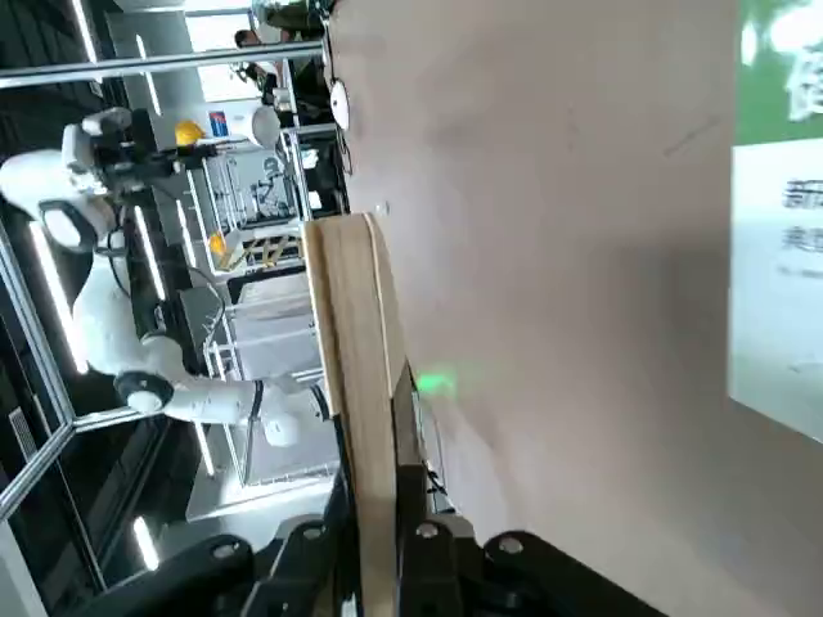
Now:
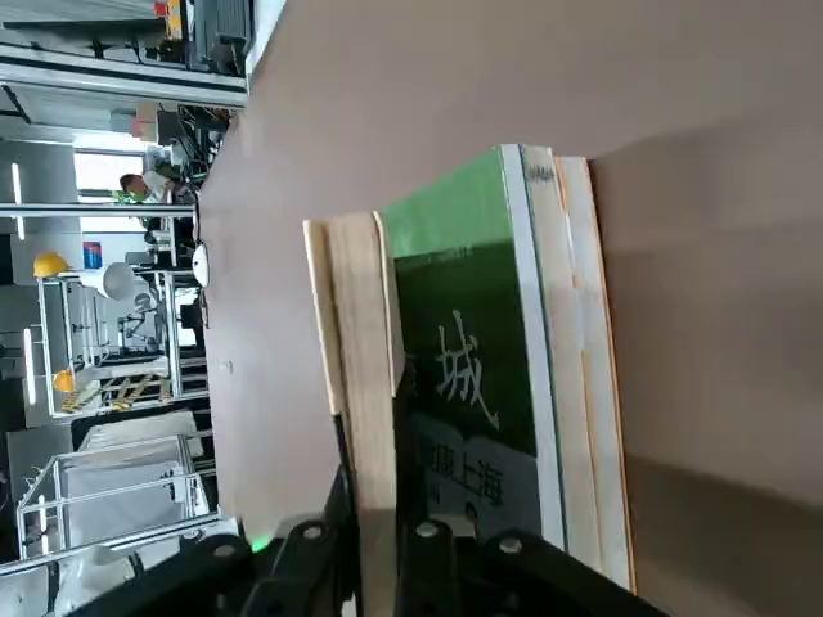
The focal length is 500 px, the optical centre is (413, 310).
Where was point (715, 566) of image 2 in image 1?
out of view
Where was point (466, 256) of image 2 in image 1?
out of view
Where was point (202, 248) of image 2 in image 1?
[340, 86]
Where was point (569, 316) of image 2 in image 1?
out of view
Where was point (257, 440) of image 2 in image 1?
[430, 278]
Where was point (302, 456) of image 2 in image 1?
[508, 283]
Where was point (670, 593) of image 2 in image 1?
out of view
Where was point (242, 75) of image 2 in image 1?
out of view
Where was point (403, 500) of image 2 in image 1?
on the gripper
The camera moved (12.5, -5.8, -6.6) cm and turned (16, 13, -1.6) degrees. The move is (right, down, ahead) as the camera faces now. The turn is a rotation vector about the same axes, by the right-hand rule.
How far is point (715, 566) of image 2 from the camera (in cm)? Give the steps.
In image 1: out of view, so can't triangulate
Depth by eye ≈ 16.6 cm
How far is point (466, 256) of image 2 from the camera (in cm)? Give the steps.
In image 1: out of view, so can't triangulate
Depth by eye ≈ 20.5 cm
